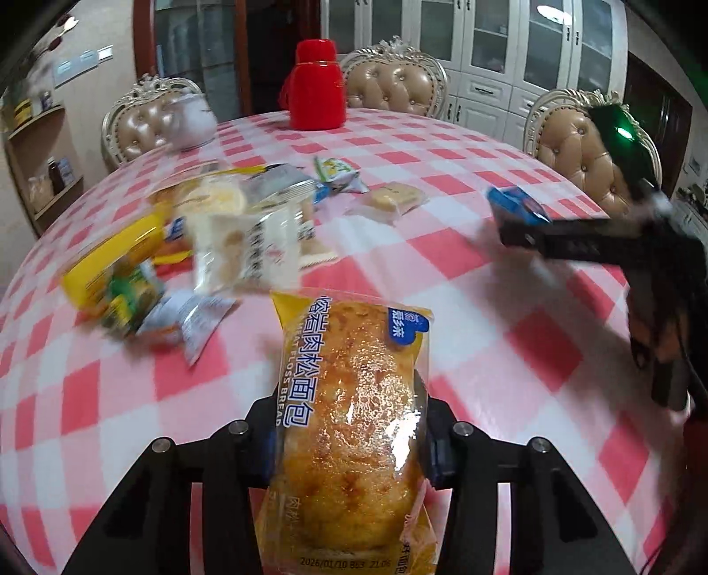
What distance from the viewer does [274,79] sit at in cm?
150.7

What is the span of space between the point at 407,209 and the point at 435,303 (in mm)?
120

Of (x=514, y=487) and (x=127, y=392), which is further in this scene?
(x=127, y=392)

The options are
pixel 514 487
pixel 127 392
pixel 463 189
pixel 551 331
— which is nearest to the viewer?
pixel 514 487

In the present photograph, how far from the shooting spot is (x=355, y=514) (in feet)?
0.219

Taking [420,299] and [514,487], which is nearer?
[514,487]

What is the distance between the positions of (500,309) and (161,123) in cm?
144.7

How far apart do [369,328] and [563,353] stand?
0.504 feet

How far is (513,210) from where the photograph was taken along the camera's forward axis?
7.00 inches

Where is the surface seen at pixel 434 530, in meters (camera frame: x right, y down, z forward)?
(0.038, 0.101, 0.088)

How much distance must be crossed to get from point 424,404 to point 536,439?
0.043 m

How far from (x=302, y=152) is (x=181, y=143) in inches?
13.69

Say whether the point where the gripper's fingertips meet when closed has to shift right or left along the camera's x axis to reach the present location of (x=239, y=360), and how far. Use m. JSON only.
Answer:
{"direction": "left", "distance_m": 0.065}

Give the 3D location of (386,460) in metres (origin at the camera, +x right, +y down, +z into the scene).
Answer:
(0.012, 0.049, 0.077)

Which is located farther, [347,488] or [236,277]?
[236,277]

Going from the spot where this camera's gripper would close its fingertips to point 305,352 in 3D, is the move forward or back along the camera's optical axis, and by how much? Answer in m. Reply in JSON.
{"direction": "back", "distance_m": 0.034}

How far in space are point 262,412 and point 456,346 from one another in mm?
119

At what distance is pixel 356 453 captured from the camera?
0.254 ft

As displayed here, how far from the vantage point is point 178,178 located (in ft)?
0.795

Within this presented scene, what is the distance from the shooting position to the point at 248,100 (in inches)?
54.28

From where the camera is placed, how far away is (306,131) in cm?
51.3

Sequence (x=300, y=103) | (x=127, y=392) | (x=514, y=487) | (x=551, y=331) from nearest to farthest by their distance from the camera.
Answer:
(x=514, y=487) → (x=127, y=392) → (x=551, y=331) → (x=300, y=103)

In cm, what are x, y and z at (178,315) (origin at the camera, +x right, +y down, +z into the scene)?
(-10.0, 0.5, 13.7)

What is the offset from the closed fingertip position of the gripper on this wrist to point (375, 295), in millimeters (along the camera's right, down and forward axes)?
(18, -42, 53)

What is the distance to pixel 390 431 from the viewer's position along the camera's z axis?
83 mm

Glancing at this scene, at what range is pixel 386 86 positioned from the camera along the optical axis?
2.960ft

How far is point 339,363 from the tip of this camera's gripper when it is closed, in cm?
3.9
